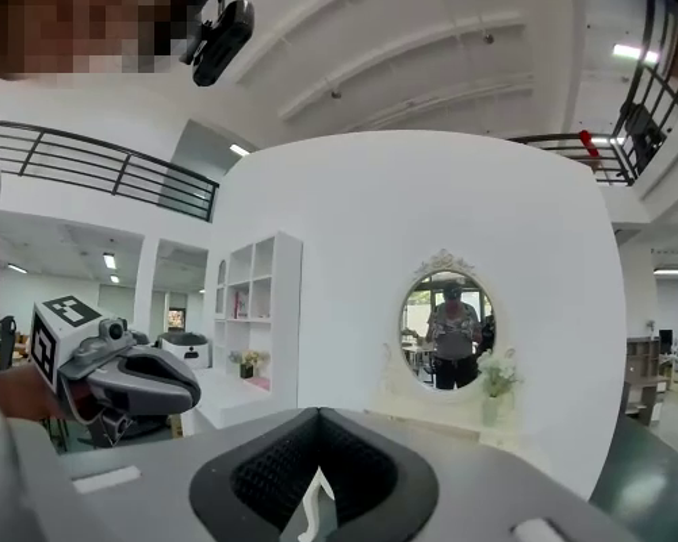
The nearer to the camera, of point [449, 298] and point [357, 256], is point [449, 298].
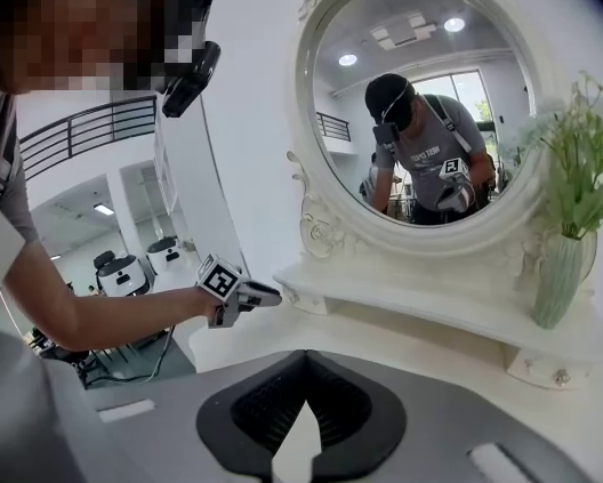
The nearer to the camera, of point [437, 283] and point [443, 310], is point [443, 310].
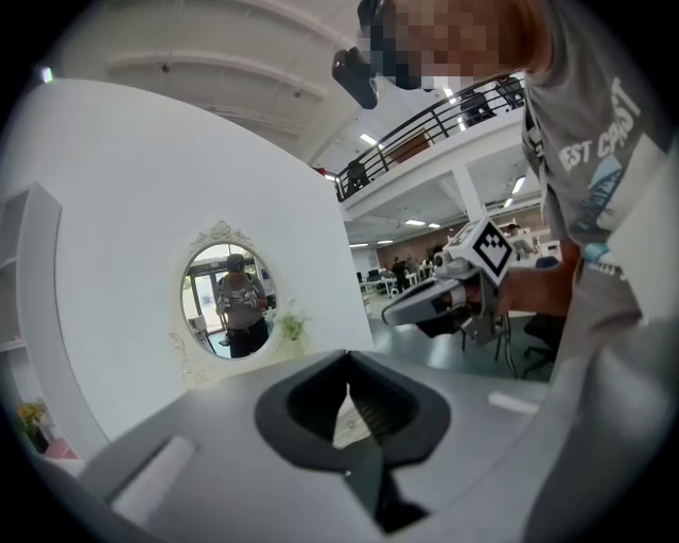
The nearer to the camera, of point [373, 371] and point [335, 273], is point [373, 371].
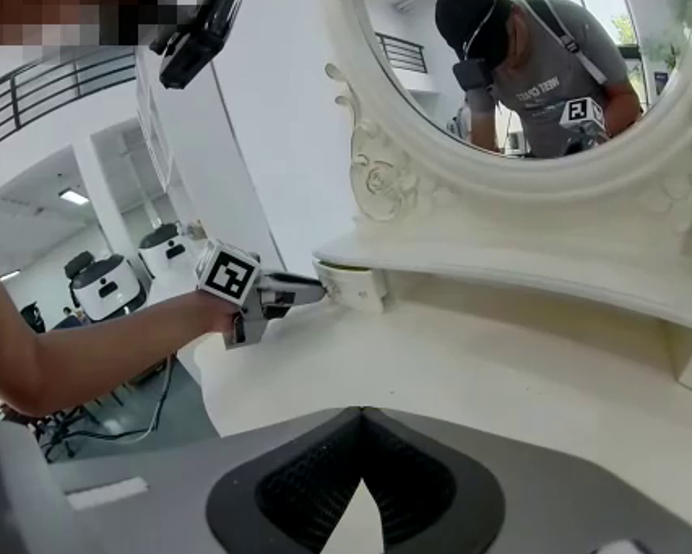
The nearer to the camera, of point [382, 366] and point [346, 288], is point [382, 366].
